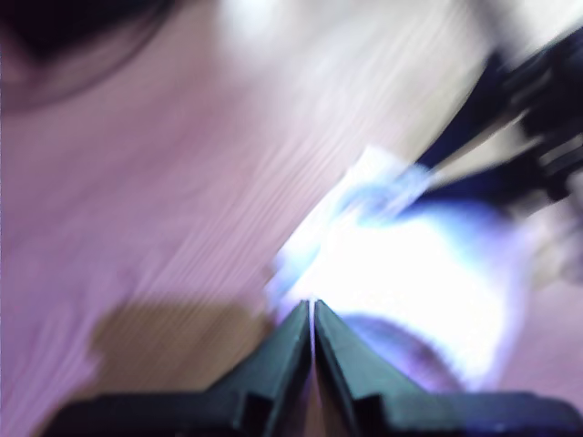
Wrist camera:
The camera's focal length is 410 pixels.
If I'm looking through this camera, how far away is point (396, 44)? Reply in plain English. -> Estimated at 343 millimeters.
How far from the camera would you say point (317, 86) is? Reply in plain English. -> The depth is 314 millimeters.
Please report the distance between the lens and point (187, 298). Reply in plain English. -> I'd say 230 millimeters.
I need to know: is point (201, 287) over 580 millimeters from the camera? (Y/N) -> N
